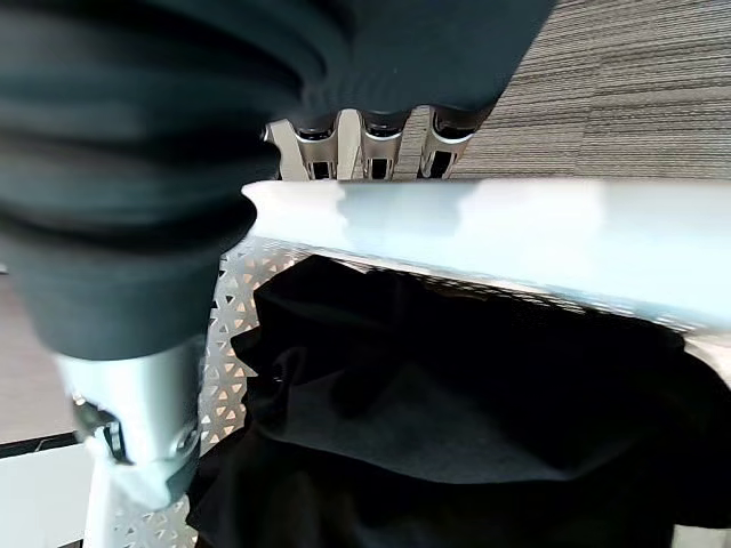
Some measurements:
The camera sees pixel (682, 324) at a depth of 0.088 m.
From the camera's viewpoint, the farther of pixel (434, 477) and pixel (201, 345) is pixel (434, 477).
Pixel (722, 380) sits 0.105 m from the camera.
Measured from the camera, the closer of pixel (183, 340) and pixel (370, 199) is pixel (183, 340).
The z-distance from the camera to pixel (94, 444) is 0.085 m.
The distance from pixel (94, 444) to pixel (201, 345) is 0.038 m.
